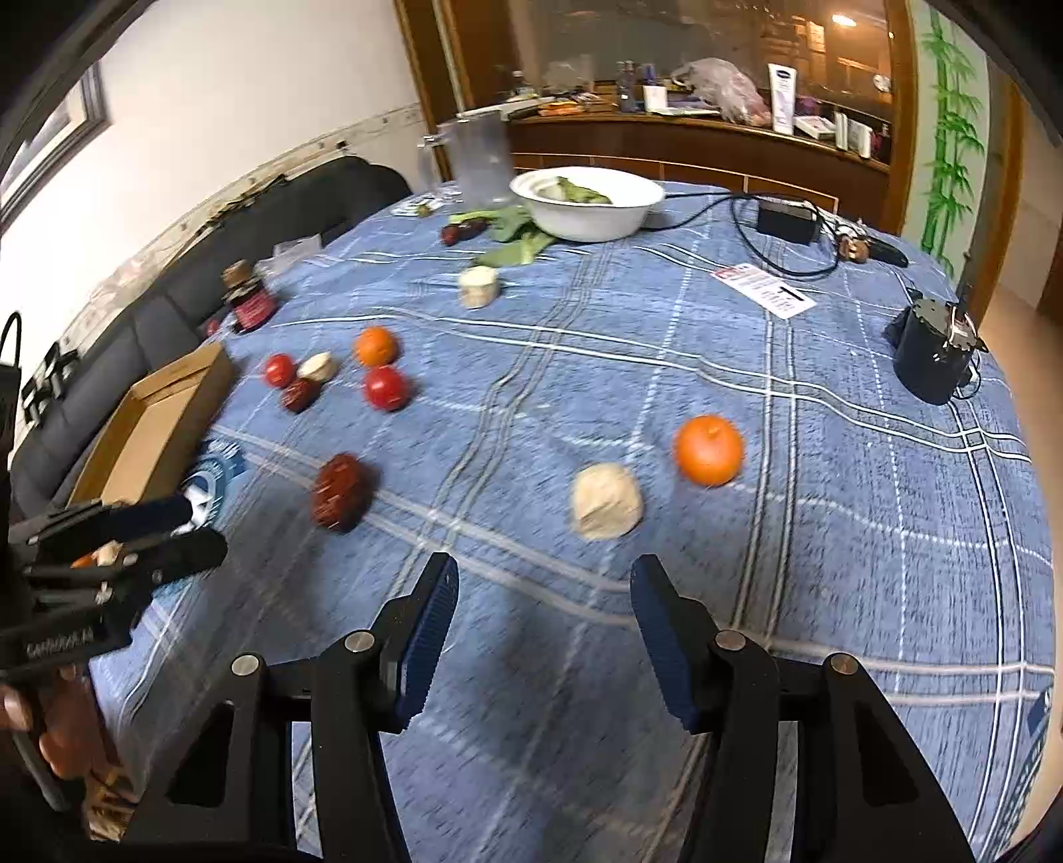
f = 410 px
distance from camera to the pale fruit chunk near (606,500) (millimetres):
160
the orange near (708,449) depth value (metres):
0.171
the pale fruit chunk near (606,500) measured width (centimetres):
2.9
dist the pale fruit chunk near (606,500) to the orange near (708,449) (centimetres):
5.3
